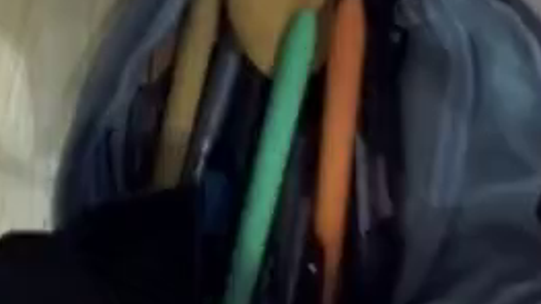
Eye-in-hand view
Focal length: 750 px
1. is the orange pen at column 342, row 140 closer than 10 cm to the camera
no
